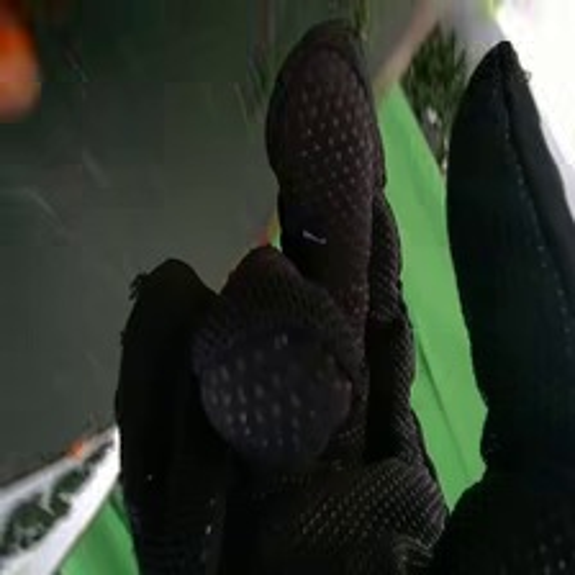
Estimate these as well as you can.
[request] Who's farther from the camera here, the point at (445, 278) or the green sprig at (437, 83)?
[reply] The green sprig at (437, 83)
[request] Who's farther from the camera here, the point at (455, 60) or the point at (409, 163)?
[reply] The point at (455, 60)
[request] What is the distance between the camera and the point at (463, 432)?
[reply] 1.36m
